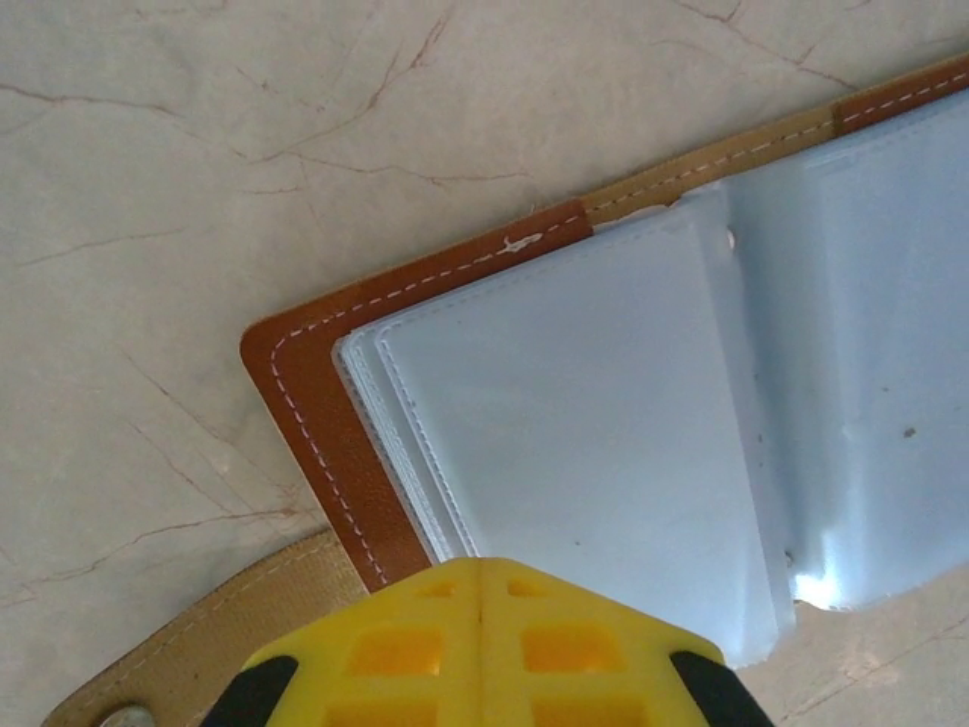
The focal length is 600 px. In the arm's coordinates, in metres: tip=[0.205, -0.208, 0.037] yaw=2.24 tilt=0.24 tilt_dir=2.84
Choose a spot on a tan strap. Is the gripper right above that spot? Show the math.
Tan strap: pixel (173, 674)
Spot straight below the gripper: (465, 543)
Offset right in the image ≈ -0.055 m
Offset up in the image ≈ -0.026 m
Image right, in the arm's axes = (cos(yaw), sin(yaw)) = (cos(2.24), sin(2.24)) = (-0.620, 0.784)
Image up, in the arm's axes = (-sin(yaw), cos(yaw)) = (-0.784, -0.620)
Move = offset right · image right + offset up · image up = -0.055 · (-0.620, 0.784) + (-0.026) · (-0.784, -0.620) = (0.054, -0.027) m
Goal = tip + move = (0.205, -0.208) + (0.054, -0.027) = (0.259, -0.235) m
Distance to move = √(0.054² + (-0.027)²) = 0.060 m
Lined up (within 0.02 m)? 0.060 ≥ 0.02, so no
